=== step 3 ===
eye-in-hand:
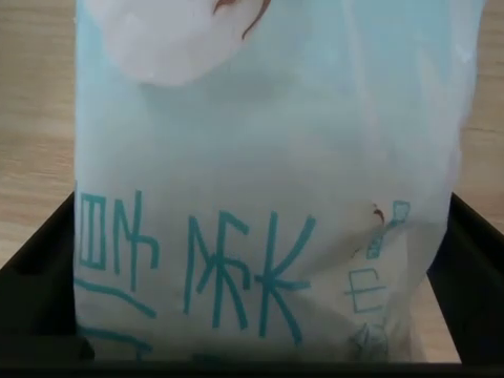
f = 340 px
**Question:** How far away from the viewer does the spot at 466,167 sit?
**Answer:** Roughly 12.6 cm

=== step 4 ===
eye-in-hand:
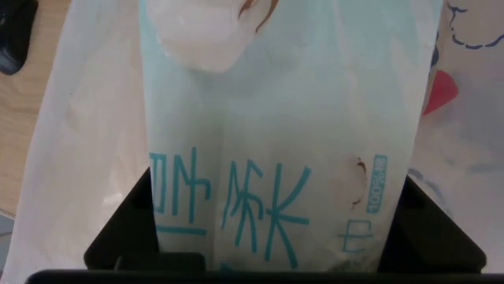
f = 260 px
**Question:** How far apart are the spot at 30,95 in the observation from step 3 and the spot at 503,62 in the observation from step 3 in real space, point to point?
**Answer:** Roughly 17.6 cm

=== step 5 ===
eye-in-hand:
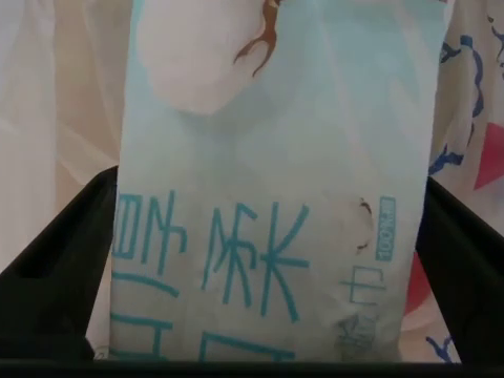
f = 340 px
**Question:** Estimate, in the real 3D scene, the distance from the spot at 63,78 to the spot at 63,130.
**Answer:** Roughly 3.1 cm

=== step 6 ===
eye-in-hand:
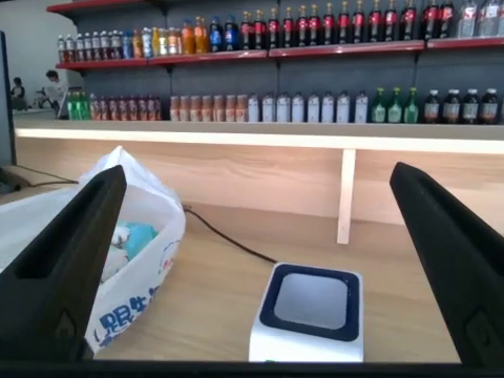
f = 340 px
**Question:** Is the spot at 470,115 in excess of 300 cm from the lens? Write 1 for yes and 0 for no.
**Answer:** 0

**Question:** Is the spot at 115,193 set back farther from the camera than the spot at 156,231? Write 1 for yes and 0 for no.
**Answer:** 0

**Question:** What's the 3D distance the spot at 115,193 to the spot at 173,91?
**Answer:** Roughly 214.8 cm

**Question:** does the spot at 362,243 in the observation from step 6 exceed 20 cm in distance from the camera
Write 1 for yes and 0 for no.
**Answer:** 1

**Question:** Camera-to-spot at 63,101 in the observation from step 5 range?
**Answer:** Roughly 18.5 cm

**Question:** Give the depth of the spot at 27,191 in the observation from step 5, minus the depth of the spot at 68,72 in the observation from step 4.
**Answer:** -6.7 cm

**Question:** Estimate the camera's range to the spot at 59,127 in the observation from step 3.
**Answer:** Roughly 13.7 cm

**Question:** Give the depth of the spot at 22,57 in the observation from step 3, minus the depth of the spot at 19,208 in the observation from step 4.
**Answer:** -11.8 cm

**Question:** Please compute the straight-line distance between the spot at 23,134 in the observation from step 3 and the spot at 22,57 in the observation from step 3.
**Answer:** Roughly 3.1 cm

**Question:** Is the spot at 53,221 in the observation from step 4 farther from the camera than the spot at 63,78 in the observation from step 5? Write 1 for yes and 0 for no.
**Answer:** 1

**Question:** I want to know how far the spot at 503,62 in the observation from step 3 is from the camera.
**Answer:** Roughly 12.1 cm

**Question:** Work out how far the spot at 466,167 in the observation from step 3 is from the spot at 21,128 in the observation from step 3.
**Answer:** Roughly 17.3 cm

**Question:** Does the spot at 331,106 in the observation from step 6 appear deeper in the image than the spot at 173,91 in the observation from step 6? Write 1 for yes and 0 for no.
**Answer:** 0

